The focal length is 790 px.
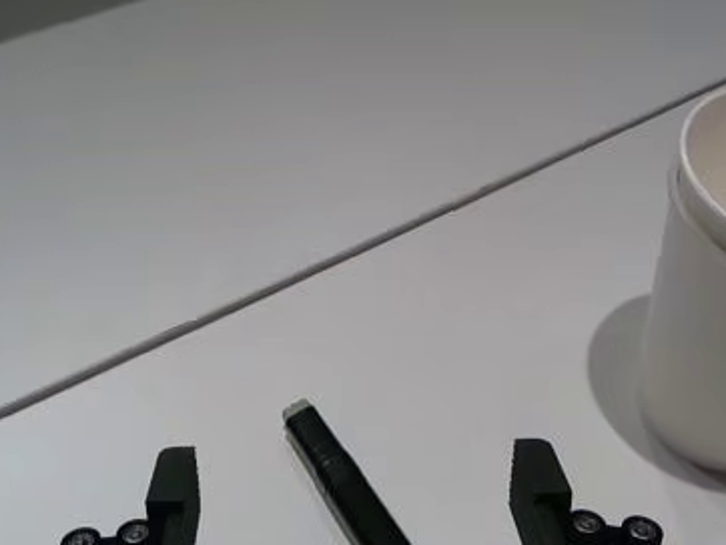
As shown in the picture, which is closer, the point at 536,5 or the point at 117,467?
the point at 117,467

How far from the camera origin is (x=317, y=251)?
1.151 feet

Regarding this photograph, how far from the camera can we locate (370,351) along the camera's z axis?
0.32m

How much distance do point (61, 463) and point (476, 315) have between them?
6.69 inches

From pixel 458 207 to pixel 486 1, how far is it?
18.7 cm

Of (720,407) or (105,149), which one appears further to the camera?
(105,149)

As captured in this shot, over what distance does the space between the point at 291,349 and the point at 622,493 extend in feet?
0.43

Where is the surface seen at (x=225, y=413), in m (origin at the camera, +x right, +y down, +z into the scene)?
(-0.051, 0.052, 0.294)

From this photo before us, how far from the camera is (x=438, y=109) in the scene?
0.42 m

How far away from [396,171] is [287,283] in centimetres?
8.7

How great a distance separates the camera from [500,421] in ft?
0.98

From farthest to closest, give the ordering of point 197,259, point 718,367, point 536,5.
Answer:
1. point 536,5
2. point 197,259
3. point 718,367

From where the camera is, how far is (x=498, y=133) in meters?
0.41

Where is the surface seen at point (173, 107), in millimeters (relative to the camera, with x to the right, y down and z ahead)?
(-102, -89, 417)

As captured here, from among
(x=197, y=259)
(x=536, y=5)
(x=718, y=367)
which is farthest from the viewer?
(x=536, y=5)

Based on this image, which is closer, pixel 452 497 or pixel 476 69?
pixel 452 497

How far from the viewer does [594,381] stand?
31.6 cm

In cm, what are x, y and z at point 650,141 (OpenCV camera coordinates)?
(15.0, -6.9, 41.6)

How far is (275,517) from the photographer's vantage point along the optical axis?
0.890 ft

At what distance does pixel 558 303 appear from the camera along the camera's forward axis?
33.8cm

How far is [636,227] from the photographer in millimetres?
372

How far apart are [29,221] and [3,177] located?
1.50 inches

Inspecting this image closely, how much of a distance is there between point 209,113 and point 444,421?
214 millimetres
